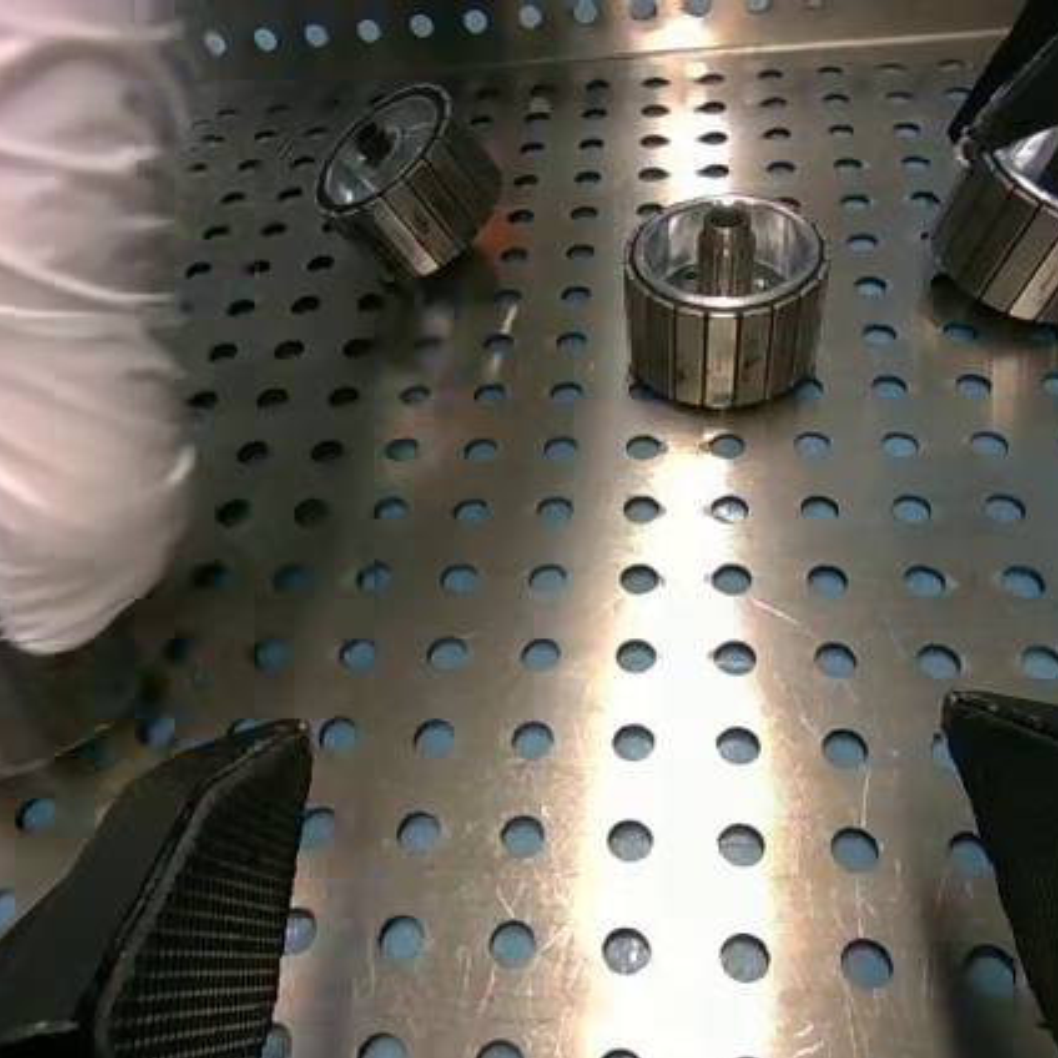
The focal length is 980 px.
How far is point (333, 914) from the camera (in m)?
0.138
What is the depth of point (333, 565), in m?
0.180
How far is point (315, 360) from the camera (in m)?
0.216
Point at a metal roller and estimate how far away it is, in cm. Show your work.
Location: (724, 275)
Opposite edges: (726, 198), (726, 405)
Size in the image = 405 - 198 = 207 px
Actual size ≈ 4.1 cm
Distance = focal length · actual size / size in the image = 980 · 4.1 / 207 = 19.4 cm
